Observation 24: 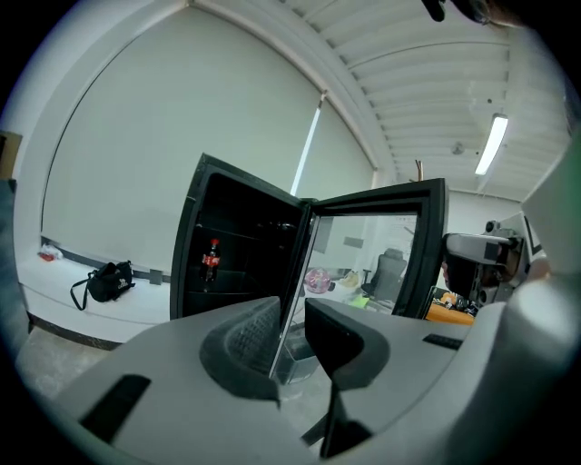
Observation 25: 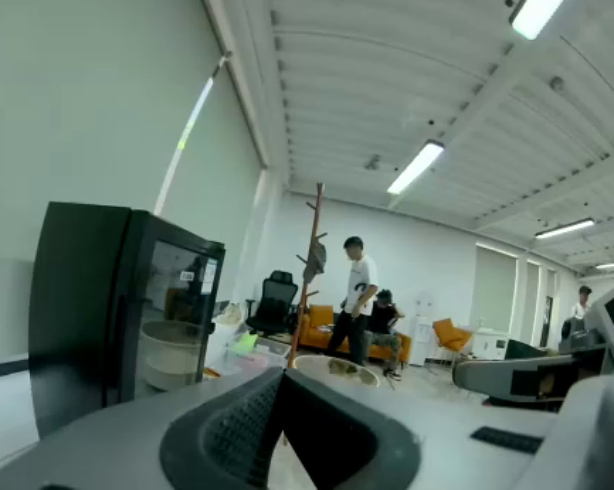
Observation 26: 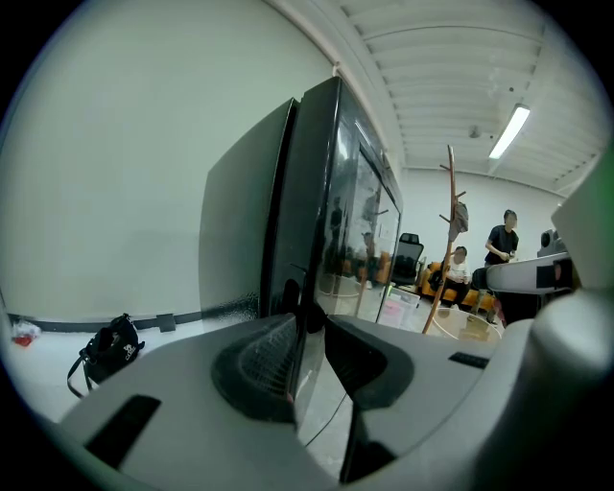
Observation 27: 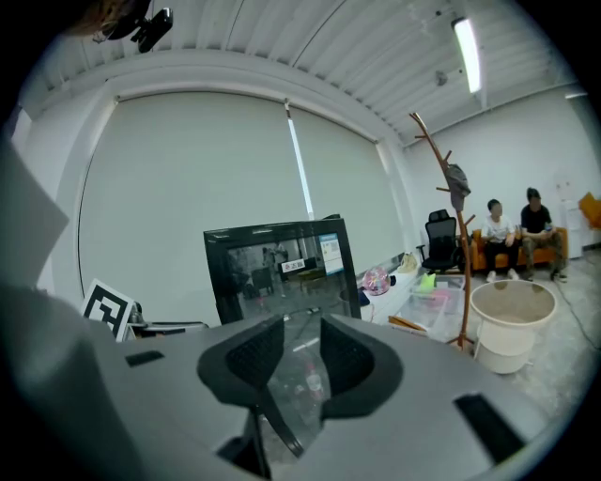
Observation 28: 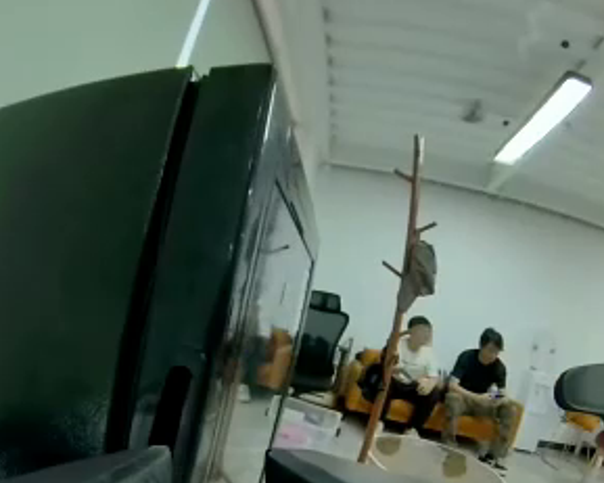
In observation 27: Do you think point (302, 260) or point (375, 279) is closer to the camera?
Point (302, 260).
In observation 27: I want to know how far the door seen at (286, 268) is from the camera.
32.5 centimetres.
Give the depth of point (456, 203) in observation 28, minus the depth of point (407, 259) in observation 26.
148.2 centimetres.
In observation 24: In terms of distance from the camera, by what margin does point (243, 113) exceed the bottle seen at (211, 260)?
31.2 centimetres.
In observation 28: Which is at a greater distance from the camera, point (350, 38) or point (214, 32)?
Point (350, 38).
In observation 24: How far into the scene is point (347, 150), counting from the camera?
161.8 centimetres.
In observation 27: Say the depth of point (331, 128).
148.8 centimetres.
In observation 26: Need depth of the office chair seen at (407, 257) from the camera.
223.7 centimetres.
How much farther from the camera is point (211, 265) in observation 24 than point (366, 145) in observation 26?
32.9 centimetres.
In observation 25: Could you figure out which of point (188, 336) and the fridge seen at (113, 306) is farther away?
Point (188, 336).
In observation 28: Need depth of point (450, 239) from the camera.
362.6 centimetres.
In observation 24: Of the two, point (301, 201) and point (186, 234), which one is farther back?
Point (301, 201).
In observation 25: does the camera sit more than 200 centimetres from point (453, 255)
Yes.
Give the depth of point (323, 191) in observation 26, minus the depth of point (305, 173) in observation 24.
-112.6 centimetres.
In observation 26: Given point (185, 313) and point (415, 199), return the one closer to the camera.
Point (185, 313).
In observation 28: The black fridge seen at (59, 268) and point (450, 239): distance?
393.0 centimetres.
